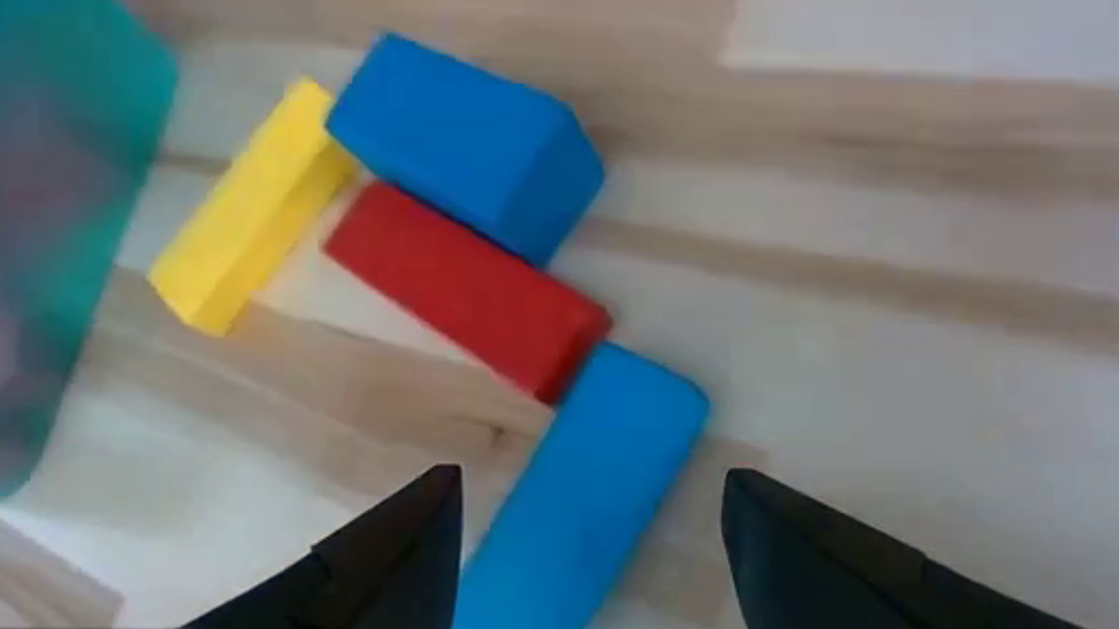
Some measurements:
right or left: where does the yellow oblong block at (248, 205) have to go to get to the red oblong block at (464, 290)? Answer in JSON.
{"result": "right"}
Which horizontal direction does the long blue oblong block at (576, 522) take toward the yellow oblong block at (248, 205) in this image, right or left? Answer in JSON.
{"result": "left"}
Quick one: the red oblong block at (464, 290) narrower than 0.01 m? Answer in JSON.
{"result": false}
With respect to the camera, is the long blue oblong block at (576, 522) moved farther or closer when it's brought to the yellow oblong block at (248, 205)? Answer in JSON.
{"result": "farther"}
